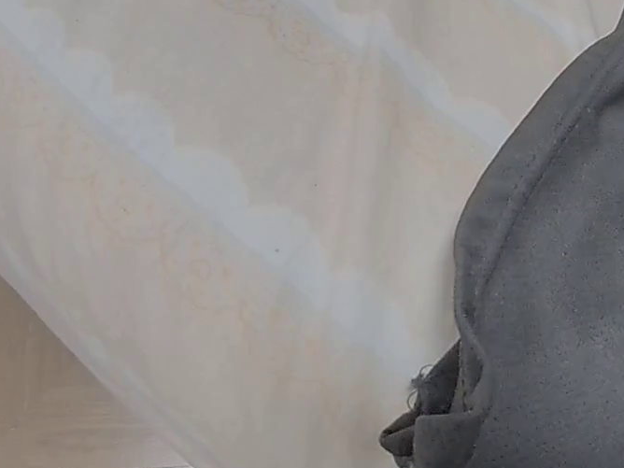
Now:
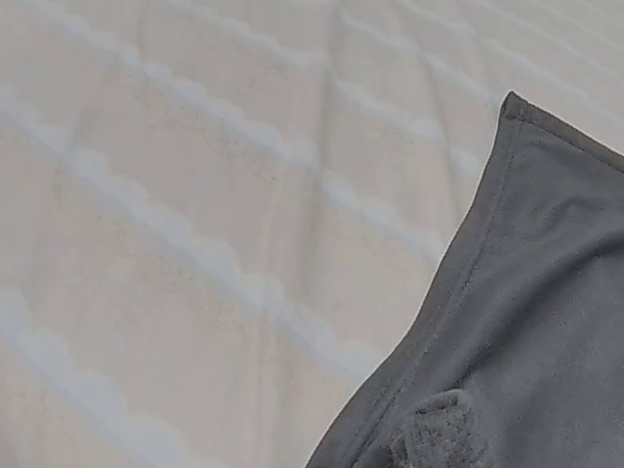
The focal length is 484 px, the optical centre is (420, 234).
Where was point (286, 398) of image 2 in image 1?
[389, 145]
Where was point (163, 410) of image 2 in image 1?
[223, 141]
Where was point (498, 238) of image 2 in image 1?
out of view
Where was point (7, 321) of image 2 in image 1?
[34, 42]
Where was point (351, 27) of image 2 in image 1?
out of view
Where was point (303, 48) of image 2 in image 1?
out of view
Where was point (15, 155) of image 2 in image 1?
out of view
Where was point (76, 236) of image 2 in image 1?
out of view
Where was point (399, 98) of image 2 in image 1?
out of view
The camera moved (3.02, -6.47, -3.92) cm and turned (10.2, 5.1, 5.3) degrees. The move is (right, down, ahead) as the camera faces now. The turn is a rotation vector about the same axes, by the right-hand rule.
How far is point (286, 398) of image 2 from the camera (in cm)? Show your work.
Match in image 1: (389, 145)
Lens distortion: too large to triangulate
Depth: about 18.4 cm
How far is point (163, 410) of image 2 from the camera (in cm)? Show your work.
Match in image 1: (223, 141)
Lens distortion: too large to triangulate
Depth: about 16.6 cm
